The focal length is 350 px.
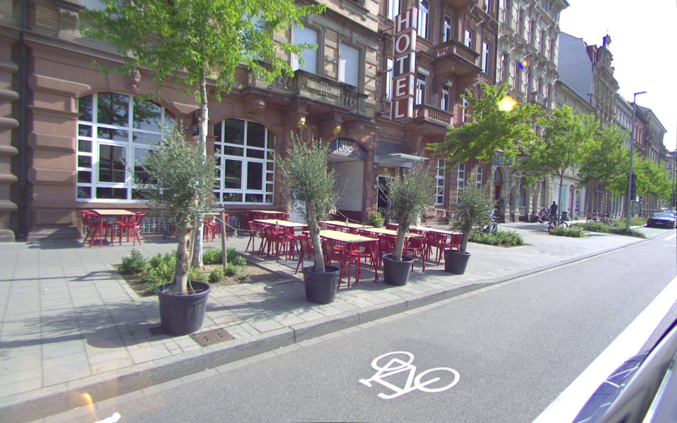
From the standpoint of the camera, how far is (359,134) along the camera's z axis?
1535cm

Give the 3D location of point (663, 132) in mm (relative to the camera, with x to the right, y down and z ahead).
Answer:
(71112, -15556, 75558)

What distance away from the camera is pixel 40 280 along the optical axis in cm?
507

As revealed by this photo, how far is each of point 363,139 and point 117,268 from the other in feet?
37.5

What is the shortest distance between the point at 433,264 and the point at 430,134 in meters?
12.4

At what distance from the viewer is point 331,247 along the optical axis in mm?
5742

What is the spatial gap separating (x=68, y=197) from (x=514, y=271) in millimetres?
10731

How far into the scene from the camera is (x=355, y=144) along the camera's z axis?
1539 centimetres

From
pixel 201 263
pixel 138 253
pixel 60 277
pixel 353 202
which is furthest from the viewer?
pixel 353 202

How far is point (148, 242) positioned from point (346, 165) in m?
10.2

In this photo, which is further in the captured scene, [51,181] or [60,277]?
[51,181]

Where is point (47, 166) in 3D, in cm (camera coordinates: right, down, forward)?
(-677, -94, 827)

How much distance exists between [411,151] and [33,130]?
14517 mm

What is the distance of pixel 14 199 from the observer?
26.8 feet

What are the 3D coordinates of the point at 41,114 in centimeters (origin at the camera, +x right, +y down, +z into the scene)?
(-682, -209, 816)

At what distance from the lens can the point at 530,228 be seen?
20186mm

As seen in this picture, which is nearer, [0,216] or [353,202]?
[0,216]

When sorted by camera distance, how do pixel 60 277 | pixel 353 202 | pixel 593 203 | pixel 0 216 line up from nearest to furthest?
pixel 60 277
pixel 0 216
pixel 353 202
pixel 593 203

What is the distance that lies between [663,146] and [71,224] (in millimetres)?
103017

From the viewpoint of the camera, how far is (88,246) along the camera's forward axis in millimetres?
7764

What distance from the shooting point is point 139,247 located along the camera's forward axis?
311 inches

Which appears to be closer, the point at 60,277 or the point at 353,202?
the point at 60,277

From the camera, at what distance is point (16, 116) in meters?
8.09
